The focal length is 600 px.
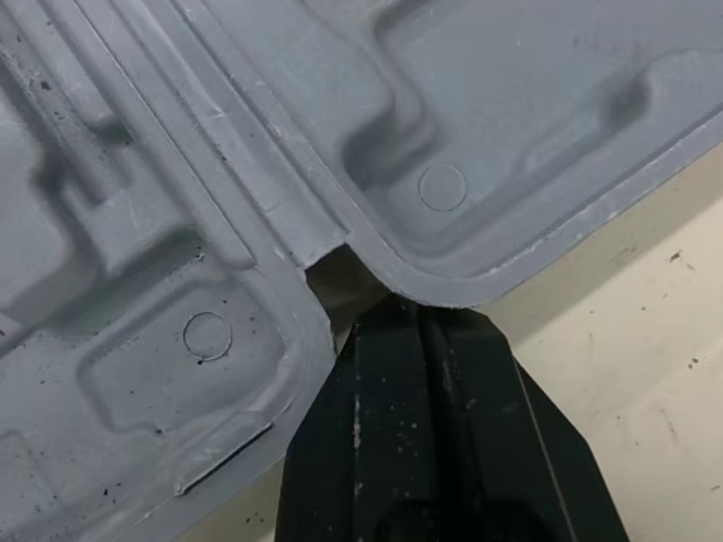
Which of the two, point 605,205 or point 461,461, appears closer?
point 461,461

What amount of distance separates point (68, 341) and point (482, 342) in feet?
0.215

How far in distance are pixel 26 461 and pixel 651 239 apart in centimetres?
11.1

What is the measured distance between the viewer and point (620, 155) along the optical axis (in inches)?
3.43

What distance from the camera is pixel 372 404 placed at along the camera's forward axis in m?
0.069

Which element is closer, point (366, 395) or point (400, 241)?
point (366, 395)

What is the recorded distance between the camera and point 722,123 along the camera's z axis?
0.089m

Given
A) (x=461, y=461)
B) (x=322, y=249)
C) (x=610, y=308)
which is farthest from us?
(x=610, y=308)

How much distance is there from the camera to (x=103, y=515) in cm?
8.2

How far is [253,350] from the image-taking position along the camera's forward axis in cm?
9.4

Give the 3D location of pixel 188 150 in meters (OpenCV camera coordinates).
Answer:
(-0.025, -0.018, 0.087)

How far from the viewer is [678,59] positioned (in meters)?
0.094

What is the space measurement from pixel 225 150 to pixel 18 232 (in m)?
0.034

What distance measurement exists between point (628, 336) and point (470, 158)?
0.140 ft

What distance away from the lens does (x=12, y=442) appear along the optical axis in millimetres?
93

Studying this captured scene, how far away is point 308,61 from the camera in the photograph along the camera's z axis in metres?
0.096

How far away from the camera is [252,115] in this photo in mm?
89

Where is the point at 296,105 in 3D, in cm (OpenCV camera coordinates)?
(-1.0, -2.6, 9.3)

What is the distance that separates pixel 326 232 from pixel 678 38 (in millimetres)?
74

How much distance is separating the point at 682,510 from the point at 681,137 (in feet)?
0.209

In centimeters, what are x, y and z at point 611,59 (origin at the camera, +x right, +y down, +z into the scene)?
(4.5, -3.8, 10.4)

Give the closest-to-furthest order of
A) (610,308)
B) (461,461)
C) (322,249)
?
(461,461) < (322,249) < (610,308)
